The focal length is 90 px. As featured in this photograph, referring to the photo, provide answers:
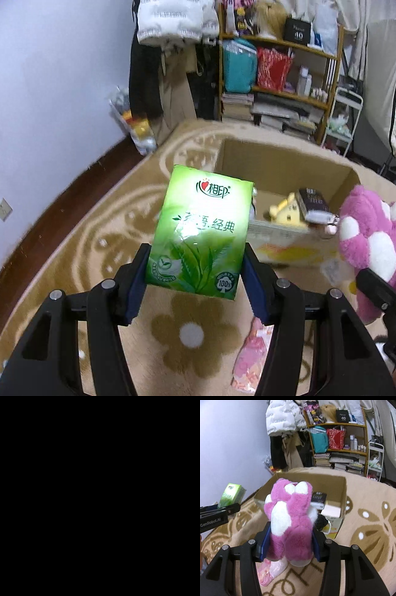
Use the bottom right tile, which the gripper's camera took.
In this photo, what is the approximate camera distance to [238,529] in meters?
0.325

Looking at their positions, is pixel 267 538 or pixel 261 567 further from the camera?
pixel 261 567

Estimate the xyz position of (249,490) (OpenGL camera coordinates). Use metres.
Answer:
(-0.663, 0.112, -1.154)

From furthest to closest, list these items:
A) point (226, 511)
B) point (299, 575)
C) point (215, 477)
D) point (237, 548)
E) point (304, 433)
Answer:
1. point (304, 433)
2. point (215, 477)
3. point (299, 575)
4. point (226, 511)
5. point (237, 548)

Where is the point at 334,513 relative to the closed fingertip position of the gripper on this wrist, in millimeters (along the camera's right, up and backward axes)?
(107, 0, -99)

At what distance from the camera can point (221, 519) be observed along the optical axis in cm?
9.9

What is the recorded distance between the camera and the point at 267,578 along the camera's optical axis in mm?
156

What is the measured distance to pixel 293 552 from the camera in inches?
3.36

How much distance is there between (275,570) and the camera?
0.169m

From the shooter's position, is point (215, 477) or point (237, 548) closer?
point (237, 548)

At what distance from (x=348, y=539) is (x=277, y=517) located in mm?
225

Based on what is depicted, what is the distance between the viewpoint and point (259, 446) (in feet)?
3.440

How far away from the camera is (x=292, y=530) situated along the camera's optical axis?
3.60 inches

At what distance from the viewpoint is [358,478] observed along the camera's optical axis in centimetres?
42.0

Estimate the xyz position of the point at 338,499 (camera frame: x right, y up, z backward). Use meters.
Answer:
(0.145, -0.006, -0.306)

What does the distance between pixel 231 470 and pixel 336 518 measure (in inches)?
46.21

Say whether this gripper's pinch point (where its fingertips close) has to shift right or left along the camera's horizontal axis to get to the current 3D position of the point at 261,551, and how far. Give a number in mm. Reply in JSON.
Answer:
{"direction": "left", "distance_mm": 21}

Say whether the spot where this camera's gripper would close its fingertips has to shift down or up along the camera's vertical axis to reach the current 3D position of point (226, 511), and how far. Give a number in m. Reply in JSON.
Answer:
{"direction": "up", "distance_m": 0.020}

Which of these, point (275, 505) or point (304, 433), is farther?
point (304, 433)

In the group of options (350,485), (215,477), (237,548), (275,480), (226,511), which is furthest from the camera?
(215,477)

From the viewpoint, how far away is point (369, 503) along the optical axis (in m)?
0.283

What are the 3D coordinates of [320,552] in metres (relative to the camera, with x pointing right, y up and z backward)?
(0.020, -0.046, -0.067)

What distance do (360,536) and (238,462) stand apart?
4.142 feet

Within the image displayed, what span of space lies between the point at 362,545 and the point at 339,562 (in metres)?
0.221

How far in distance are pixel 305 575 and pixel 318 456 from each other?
3.776 feet

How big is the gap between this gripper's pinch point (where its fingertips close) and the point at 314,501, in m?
0.136

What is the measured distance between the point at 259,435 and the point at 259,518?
1193 mm
